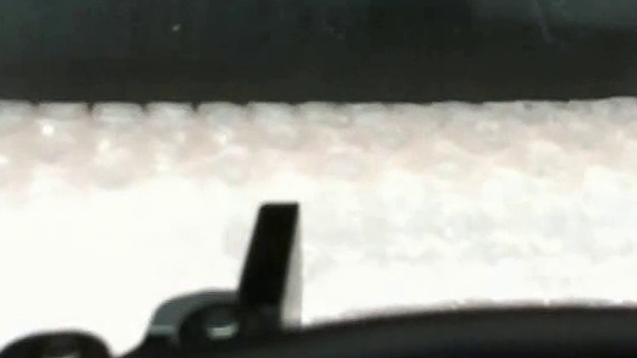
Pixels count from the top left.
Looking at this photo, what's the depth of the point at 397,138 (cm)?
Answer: Around 18.0 centimeters
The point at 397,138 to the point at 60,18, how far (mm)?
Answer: Around 87 millimeters
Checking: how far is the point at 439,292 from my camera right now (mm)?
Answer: Around 174 millimeters
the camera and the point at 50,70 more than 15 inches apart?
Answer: Nope
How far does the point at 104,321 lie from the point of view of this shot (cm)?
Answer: Around 16.4 centimeters
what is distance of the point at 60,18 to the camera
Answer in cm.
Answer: Around 21.2 centimeters
